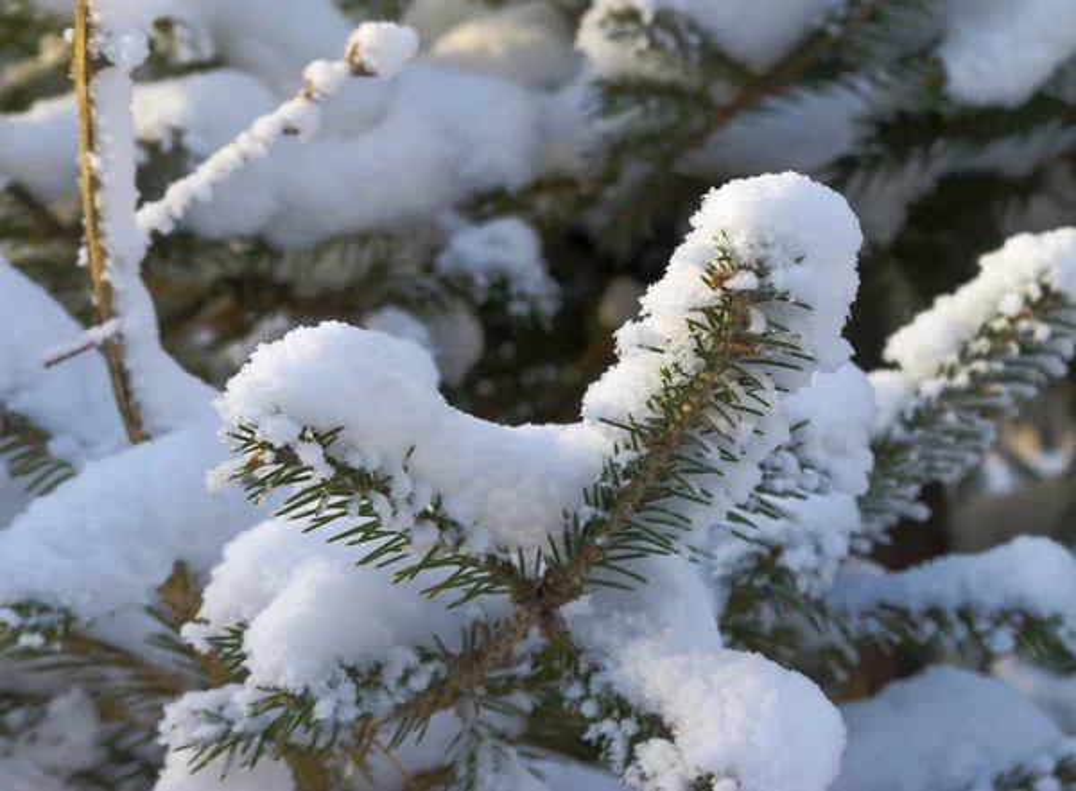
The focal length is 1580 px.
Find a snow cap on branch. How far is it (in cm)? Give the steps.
Pixel: (382, 47)
Edge pixels: (348, 51), (416, 45)
Size in pixels = sqrt((416 - 348)^2 + (51 - 45)^2) = 68 px
Physical size ≈ 1.9 cm
Distance from the camera = focal length * physical size / size in pixels = 1580 * 1.9 / 68 = 44.1 cm
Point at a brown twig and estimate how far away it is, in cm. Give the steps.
Pixel: (581, 562)
Edge pixels: (420, 720), (743, 307)
Size in pixels = sqrt((743 - 420)^2 + (720 - 307)^2) = 524 px
Physical size ≈ 13.6 cm
Distance from the camera = focal length * physical size / size in pixels = 1580 * 13.6 / 524 = 41.0 cm
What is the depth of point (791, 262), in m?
0.352
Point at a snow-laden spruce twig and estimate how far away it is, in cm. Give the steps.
Pixel: (286, 119)
Edge pixels: (142, 230), (407, 29)
Size in pixels = sqrt((407 - 142)^2 + (230 - 29)^2) = 333 px
Physical size ≈ 9.9 cm
Distance from the camera = focal length * physical size / size in pixels = 1580 * 9.9 / 333 = 47.0 cm
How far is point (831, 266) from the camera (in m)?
0.358
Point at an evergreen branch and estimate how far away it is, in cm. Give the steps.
Pixel: (564, 558)
Edge pixels: (203, 757), (779, 295)
Size in pixels = sqrt((779 - 203)^2 + (757 - 295)^2) = 738 px
Physical size ≈ 18.5 cm
Distance from the camera = focal length * physical size / size in pixels = 1580 * 18.5 / 738 = 39.6 cm
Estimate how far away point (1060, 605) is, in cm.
52.2
